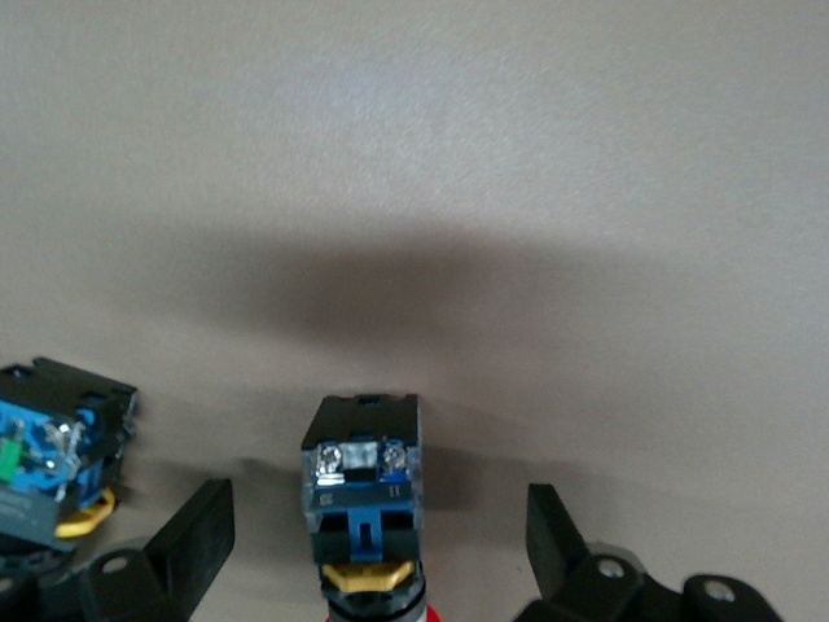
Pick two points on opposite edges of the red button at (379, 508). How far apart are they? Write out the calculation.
Real span ≈ 3.0 cm
Edge pixels: (303, 514), (422, 505)
Apparent span = √((422 - 303)² + (514 - 505)²) = 119 px
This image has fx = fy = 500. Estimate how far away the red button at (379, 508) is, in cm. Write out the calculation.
Depth = focal length · real span / apparent span = 500 · 3.0 / 119 = 12.6 cm
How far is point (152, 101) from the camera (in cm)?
13.9
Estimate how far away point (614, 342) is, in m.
0.15
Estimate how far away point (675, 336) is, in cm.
15.0
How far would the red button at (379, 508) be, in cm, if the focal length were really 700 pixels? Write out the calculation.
Depth = focal length · real span / apparent span = 700 · 3.0 / 119 = 17.6 cm
